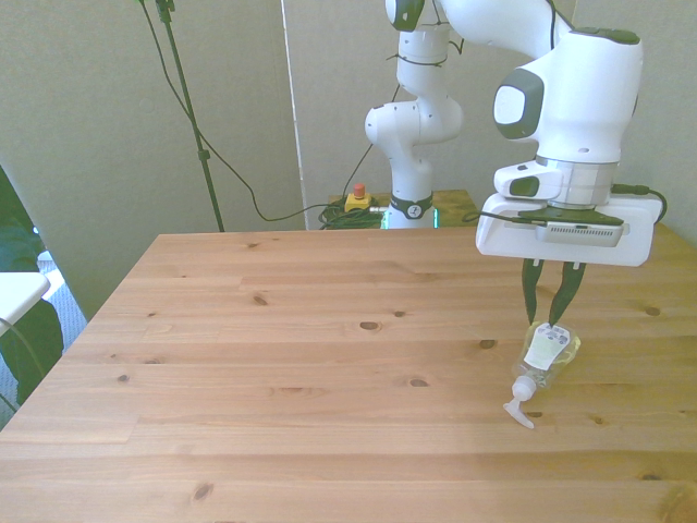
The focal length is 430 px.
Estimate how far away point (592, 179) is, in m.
0.467
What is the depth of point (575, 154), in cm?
46.4
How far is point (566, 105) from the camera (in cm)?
45.6
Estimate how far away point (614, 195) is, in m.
0.505
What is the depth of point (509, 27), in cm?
63.8
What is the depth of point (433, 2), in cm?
75.3
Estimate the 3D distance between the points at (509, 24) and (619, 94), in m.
0.271
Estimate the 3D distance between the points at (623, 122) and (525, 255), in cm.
18.1
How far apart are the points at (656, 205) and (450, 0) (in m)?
0.419
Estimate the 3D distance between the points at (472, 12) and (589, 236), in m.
0.373
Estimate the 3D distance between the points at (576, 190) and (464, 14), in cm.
34.4
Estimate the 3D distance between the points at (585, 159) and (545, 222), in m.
0.088
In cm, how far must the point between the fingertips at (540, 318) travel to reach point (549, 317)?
1.1
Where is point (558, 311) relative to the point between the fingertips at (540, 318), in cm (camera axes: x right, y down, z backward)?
1.4, -1.3, 2.0
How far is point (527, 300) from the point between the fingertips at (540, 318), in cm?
3.8
